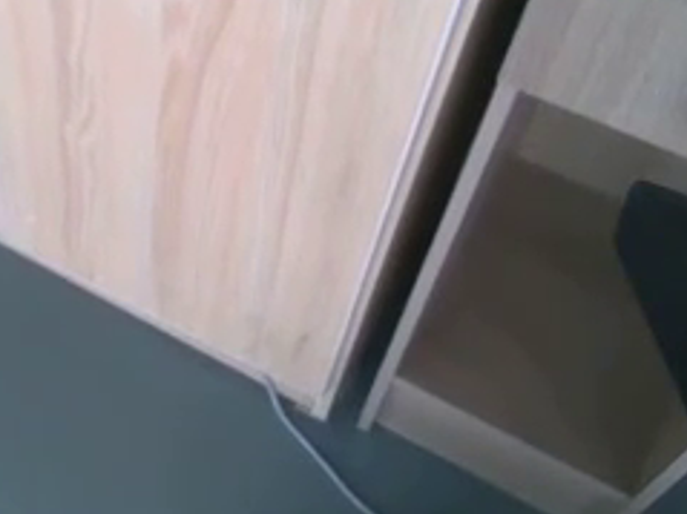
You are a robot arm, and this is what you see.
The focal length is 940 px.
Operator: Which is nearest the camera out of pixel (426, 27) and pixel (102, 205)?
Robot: pixel (426, 27)
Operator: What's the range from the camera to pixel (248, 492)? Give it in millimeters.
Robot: 1001
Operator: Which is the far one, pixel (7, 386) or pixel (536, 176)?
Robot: pixel (536, 176)
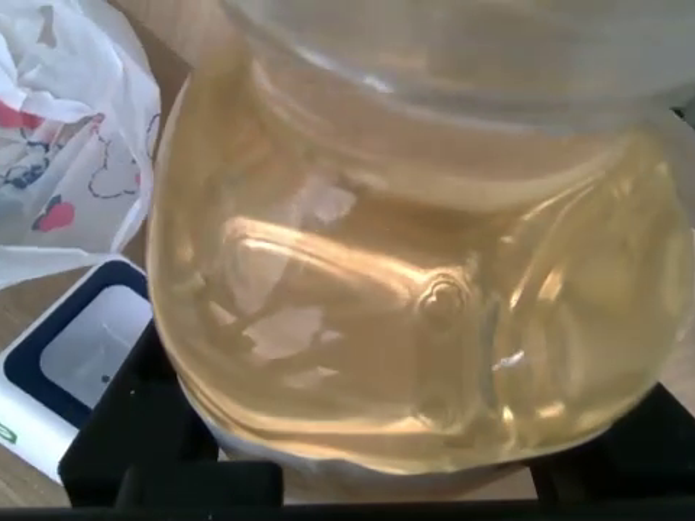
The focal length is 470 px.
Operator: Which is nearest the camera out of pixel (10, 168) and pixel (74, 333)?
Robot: pixel (74, 333)
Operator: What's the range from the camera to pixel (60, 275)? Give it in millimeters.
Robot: 330
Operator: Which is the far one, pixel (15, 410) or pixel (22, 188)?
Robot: pixel (22, 188)
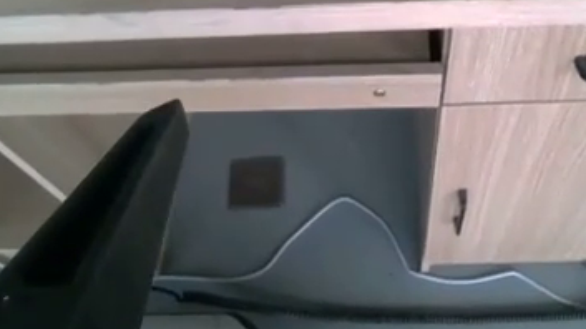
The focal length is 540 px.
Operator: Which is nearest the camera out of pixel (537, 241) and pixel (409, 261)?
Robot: pixel (537, 241)
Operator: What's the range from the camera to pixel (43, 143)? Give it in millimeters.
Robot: 785
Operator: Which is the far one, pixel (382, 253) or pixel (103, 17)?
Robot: pixel (382, 253)
